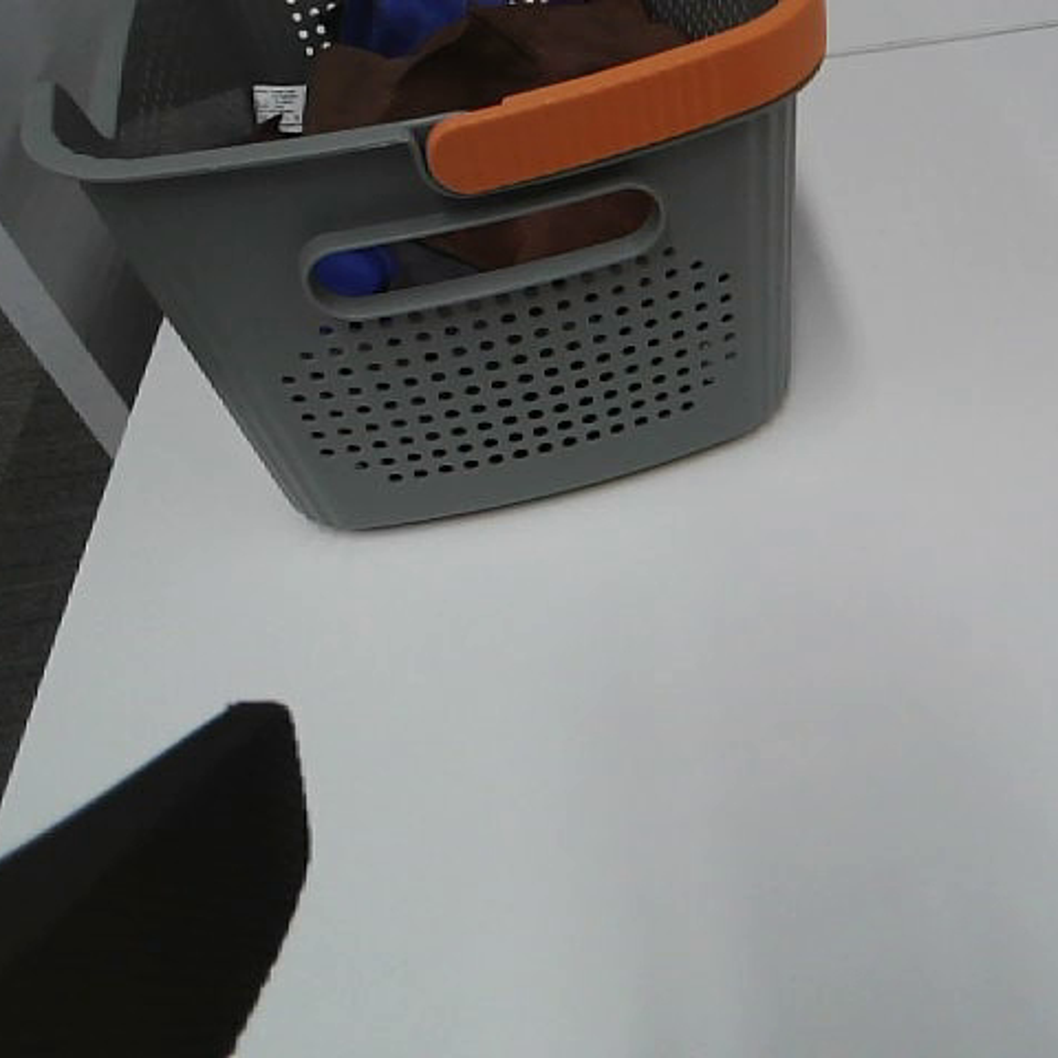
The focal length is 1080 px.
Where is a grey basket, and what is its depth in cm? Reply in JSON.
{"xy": [605, 362], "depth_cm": 42.0}
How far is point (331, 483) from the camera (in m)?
0.44
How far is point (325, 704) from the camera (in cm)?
42.1
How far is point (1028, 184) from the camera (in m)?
0.59
